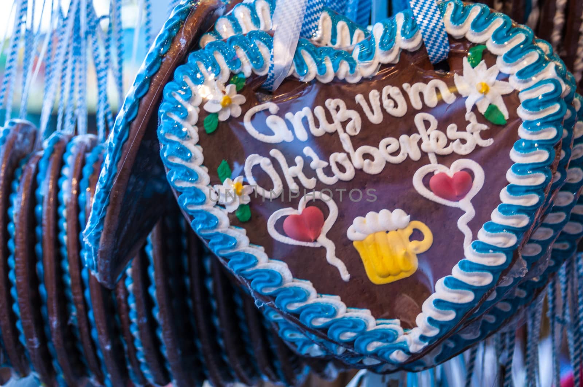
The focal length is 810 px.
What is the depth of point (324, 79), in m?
0.376
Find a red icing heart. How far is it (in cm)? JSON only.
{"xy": [451, 185], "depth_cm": 37.5}
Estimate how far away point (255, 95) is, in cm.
37.5
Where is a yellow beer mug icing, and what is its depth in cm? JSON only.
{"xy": [388, 244], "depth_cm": 37.9}
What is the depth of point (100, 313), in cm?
43.3
